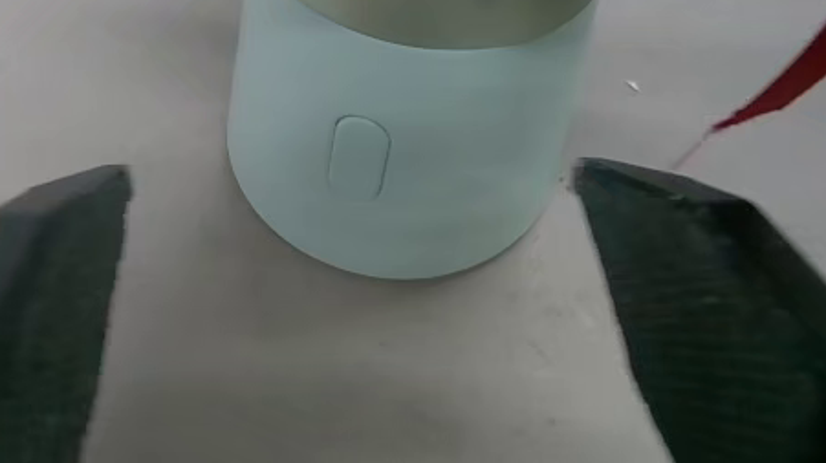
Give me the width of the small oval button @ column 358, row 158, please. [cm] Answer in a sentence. The real width of the small oval button @ column 358, row 158 is roughly 1.1 centimetres.
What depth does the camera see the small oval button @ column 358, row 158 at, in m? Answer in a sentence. Measured from the camera, the small oval button @ column 358, row 158 is 0.133 metres away.
